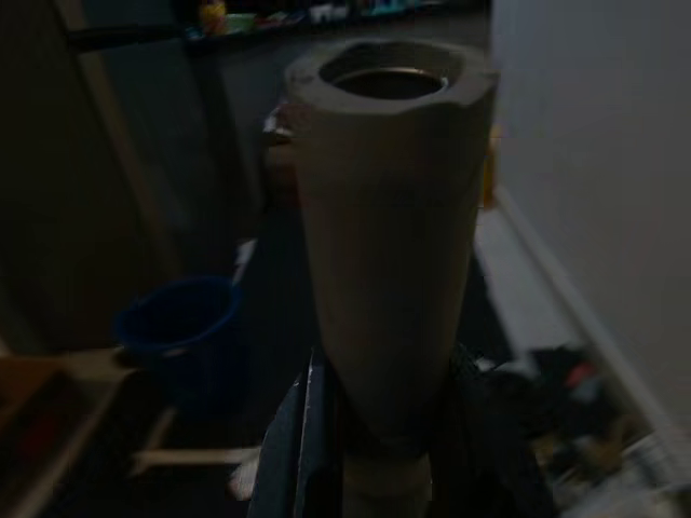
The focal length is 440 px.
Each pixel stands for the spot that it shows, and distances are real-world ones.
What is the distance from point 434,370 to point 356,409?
1.6 centimetres

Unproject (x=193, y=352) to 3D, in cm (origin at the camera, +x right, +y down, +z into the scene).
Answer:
(-29.0, 19.1, 84.5)

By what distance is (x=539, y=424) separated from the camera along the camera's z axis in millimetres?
789

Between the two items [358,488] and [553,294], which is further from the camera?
[553,294]

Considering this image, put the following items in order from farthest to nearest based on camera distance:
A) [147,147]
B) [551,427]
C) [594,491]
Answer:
[147,147], [551,427], [594,491]

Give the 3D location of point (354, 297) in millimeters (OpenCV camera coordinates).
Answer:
(1, 6, 63)

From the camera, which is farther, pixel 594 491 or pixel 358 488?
pixel 594 491

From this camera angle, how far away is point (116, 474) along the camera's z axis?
862 mm

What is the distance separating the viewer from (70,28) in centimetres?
83.8

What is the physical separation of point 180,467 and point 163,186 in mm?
617

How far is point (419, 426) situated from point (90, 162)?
1047mm

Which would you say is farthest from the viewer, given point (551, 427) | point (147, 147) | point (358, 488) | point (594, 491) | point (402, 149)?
point (147, 147)

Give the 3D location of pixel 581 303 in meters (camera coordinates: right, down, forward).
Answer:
(0.537, 0.116, 1.001)

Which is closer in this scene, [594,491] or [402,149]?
[402,149]

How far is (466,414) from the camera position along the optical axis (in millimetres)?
70

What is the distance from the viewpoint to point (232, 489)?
31.64 inches

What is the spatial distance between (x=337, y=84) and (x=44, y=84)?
1042 millimetres

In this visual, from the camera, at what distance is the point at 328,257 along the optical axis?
61 mm

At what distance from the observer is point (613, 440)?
2.563 ft

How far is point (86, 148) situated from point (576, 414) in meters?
1.122

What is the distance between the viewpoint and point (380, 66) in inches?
2.62

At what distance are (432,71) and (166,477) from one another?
3.173 feet

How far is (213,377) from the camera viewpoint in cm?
89.6
